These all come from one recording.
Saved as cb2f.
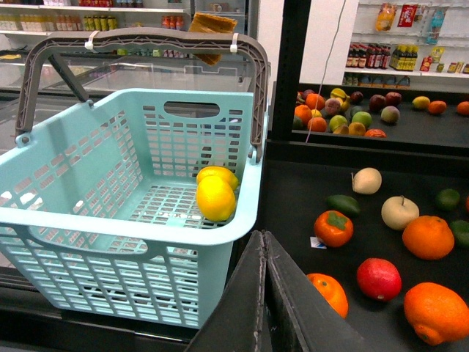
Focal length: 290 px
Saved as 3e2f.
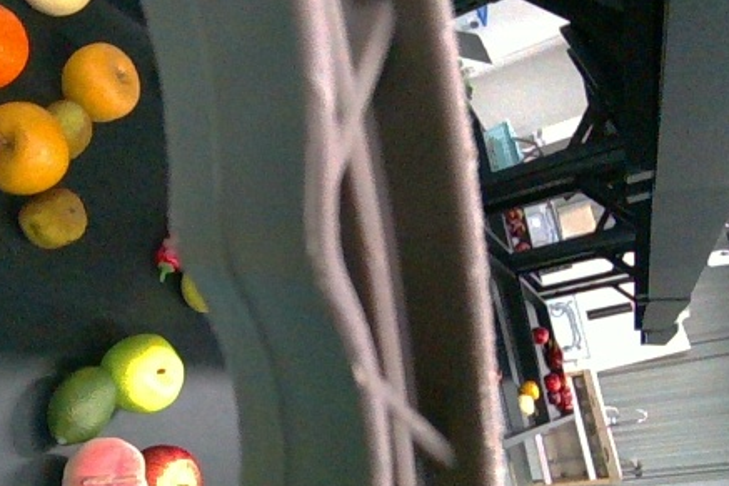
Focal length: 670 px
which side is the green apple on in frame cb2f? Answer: Right.
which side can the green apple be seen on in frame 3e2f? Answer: Left.
